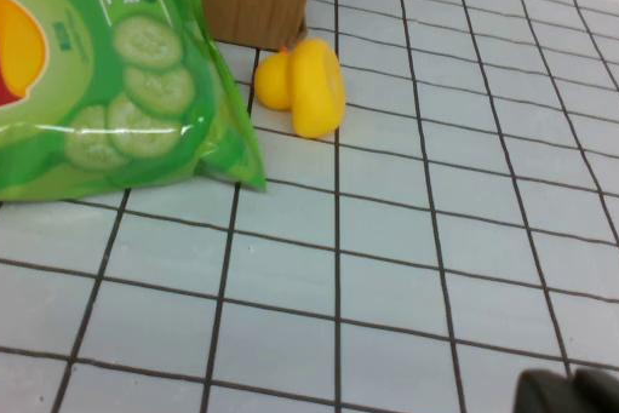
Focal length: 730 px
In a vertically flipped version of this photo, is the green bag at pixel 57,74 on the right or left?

Left.

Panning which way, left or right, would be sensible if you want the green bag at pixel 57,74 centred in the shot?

Left.

